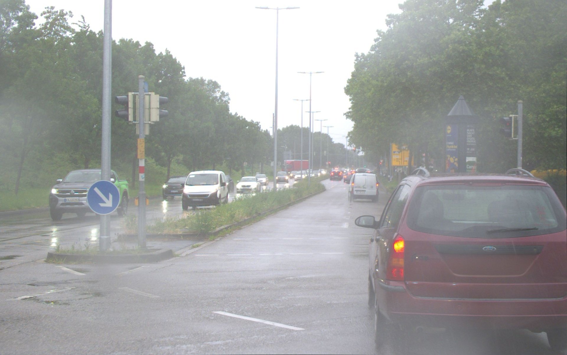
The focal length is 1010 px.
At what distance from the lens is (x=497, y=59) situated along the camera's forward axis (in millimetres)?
52975

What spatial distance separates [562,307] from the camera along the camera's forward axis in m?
7.22

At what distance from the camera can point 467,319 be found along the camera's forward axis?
23.5 feet

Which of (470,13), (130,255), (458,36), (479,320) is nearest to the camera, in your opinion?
(479,320)

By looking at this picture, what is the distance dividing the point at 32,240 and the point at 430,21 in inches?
1714

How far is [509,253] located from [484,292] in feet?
1.10

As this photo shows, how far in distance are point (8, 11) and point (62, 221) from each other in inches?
2096

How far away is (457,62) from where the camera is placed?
177 feet

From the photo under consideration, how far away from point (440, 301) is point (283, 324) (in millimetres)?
2932

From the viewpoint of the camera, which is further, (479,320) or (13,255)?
(13,255)

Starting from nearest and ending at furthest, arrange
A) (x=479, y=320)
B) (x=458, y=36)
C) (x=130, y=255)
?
(x=479, y=320) → (x=130, y=255) → (x=458, y=36)

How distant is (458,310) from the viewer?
727 centimetres

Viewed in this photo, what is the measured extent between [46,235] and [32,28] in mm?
54337

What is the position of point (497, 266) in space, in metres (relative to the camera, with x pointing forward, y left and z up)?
(7.20, -1.54, -0.65)

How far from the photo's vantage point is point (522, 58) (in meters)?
54.5

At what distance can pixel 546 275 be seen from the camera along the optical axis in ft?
23.7

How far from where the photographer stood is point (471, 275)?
7.24m

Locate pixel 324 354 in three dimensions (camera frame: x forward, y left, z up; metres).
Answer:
(8.19, -0.35, -1.45)

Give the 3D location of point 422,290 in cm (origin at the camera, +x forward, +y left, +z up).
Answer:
(733, -102, -84)

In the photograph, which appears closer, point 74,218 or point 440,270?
point 440,270

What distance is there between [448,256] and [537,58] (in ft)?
173

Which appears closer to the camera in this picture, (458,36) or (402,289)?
(402,289)

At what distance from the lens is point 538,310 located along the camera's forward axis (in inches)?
284
